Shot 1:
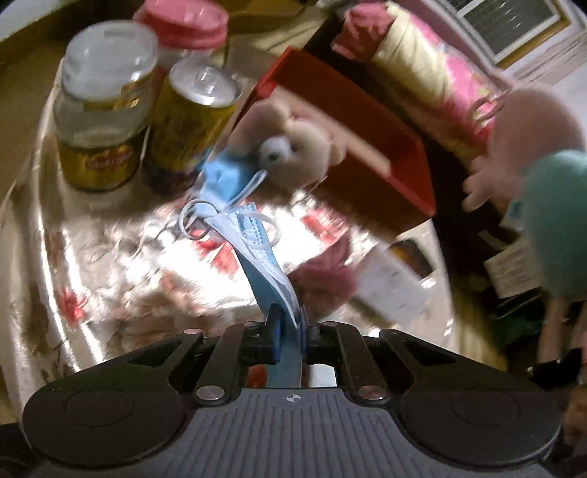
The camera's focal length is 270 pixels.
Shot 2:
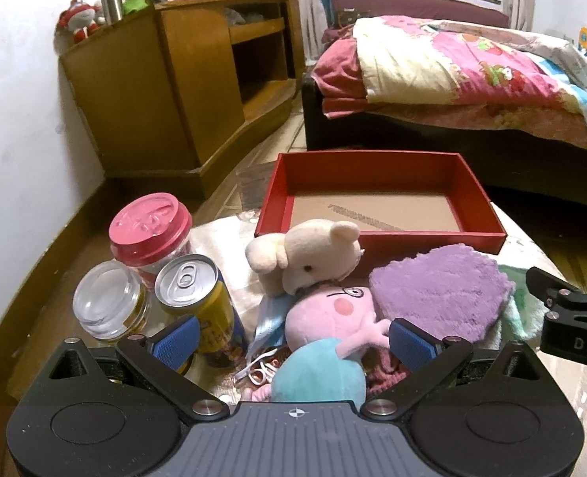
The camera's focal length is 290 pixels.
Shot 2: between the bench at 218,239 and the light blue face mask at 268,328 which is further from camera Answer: the bench
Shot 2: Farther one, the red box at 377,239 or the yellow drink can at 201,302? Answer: the red box
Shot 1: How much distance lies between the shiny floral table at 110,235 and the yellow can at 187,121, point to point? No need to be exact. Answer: 114 mm
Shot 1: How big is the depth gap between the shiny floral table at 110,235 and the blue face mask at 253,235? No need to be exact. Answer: 43 mm
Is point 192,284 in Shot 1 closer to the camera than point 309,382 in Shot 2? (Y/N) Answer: N
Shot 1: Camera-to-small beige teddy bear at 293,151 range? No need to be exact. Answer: 258 mm
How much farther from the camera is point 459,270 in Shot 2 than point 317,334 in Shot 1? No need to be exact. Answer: 118 mm
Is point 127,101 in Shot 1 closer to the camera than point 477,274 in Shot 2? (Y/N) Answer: Y
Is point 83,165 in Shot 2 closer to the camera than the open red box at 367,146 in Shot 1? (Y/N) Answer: N
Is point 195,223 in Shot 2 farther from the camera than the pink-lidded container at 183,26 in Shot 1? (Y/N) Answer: Y
